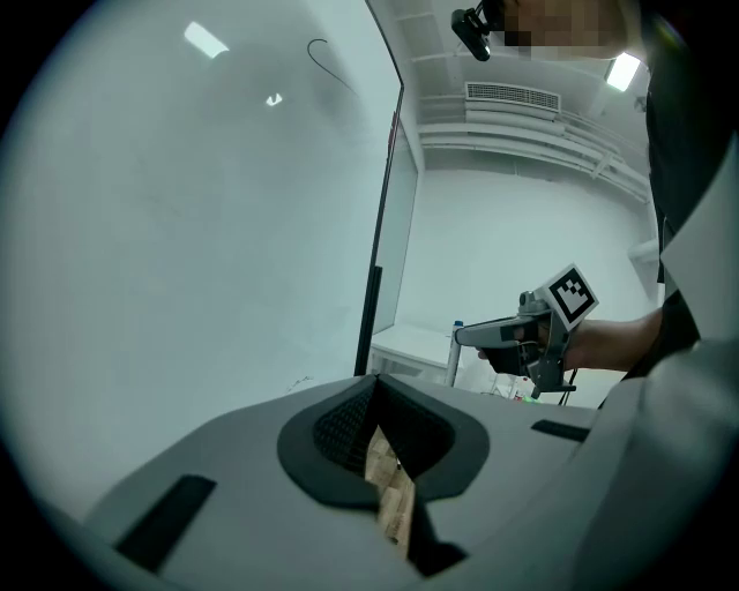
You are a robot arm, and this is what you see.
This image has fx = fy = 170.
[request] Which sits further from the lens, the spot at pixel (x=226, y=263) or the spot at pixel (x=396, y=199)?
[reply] the spot at pixel (x=396, y=199)
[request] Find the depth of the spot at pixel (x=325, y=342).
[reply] ~10 inches
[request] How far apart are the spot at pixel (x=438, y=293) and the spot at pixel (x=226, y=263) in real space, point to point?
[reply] ~69 inches
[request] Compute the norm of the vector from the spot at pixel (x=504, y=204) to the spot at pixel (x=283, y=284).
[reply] ~89 inches
